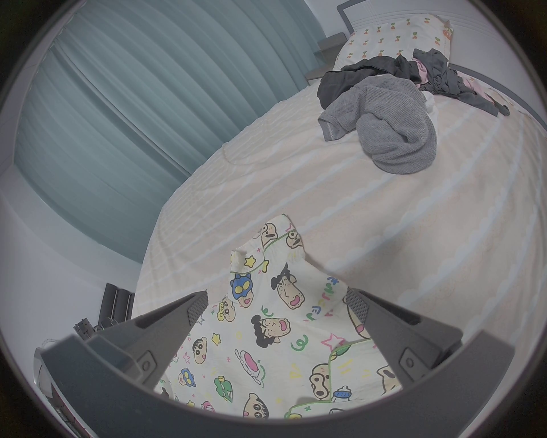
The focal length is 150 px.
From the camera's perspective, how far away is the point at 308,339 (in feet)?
0.456

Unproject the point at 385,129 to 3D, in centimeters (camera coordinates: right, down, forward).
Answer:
(17.9, -14.2, 17.5)

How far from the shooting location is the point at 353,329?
0.371 ft

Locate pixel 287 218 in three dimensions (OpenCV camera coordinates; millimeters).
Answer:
(24, -2, 250)

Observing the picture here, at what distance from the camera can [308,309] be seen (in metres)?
0.148

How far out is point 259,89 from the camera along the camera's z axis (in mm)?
917

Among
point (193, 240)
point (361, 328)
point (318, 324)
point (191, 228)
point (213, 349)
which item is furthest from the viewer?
point (191, 228)

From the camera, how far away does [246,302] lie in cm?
21.4

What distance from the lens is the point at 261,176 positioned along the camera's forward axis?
0.382 metres

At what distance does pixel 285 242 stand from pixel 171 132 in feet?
4.266

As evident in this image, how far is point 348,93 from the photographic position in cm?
25.3

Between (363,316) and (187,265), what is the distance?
1.421 ft

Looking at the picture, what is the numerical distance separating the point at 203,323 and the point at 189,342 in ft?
0.214

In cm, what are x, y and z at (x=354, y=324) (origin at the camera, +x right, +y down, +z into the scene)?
(8.0, 10.4, 11.4)

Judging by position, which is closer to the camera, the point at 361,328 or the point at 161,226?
the point at 361,328

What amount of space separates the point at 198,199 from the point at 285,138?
422 mm

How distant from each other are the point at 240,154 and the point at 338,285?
23.12 inches

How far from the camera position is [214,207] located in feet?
1.486

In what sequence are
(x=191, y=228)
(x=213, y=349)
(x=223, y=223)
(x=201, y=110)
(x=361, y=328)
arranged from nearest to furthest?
(x=361, y=328)
(x=213, y=349)
(x=223, y=223)
(x=191, y=228)
(x=201, y=110)

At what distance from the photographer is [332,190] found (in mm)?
237

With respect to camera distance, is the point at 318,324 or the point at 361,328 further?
the point at 318,324

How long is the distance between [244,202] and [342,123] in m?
0.300

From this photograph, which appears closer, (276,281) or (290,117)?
(276,281)
